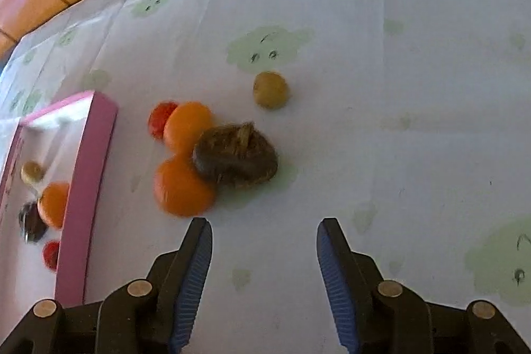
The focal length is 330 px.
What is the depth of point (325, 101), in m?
0.203
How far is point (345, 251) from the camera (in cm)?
9.8
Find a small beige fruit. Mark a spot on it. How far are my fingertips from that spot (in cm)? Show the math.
Where the fingertips would meet: pixel (266, 229), depth ~ 12.9 cm
Small beige fruit: pixel (270, 90), depth ~ 20.5 cm
Forward = object depth - fingertip depth = 20.5 - 12.9 = 7.6 cm
Right of the fingertips ~ 0.3 cm
Down from the fingertips ~ -6.8 cm
Distance = sqrt(forward**2 + right**2 + down**2) = sqrt(7.6**2 + 0.3**2 + (-6.8)**2) = 10.2 cm
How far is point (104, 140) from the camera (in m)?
0.267
